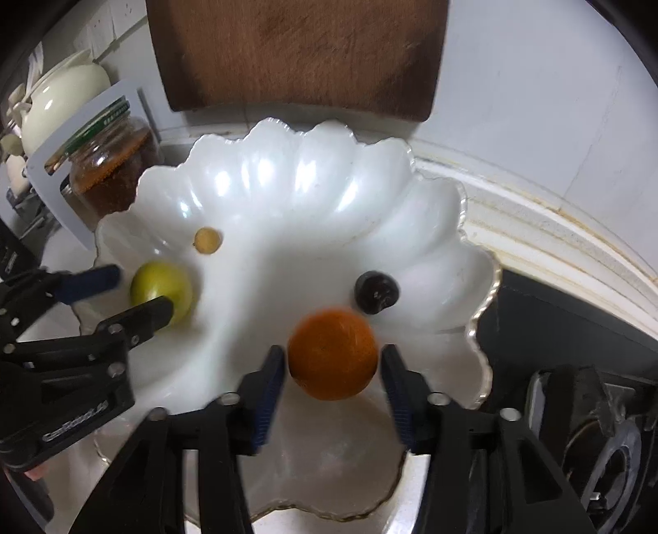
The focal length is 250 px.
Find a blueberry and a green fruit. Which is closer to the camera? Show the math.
Blueberry: pixel (375, 290), depth ≈ 15.3 cm
Green fruit: pixel (156, 279), depth ≈ 13.0 cm
Comparison: 13.0 < 15.3
Closer to the camera: green fruit
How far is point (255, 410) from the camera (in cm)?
7.1
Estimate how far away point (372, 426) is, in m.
0.11
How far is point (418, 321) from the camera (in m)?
0.15
